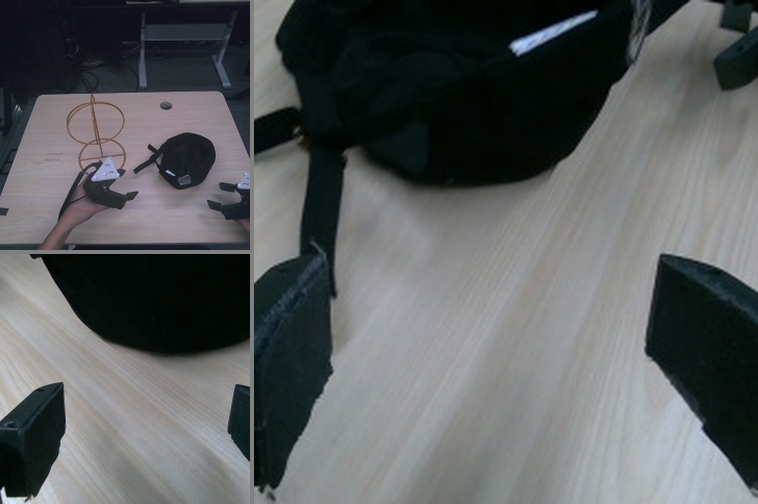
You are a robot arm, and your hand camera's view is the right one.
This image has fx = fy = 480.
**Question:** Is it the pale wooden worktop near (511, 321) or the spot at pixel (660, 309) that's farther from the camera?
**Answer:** The pale wooden worktop near (511, 321).

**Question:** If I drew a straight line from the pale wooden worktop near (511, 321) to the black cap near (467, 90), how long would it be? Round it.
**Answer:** 10 cm.

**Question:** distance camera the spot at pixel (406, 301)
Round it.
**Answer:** 21 cm.

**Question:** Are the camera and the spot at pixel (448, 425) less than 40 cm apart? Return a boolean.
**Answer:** True

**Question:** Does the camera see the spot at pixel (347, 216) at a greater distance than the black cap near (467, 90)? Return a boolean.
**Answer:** True

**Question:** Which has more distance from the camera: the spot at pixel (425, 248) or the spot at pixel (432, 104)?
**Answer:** The spot at pixel (425, 248).

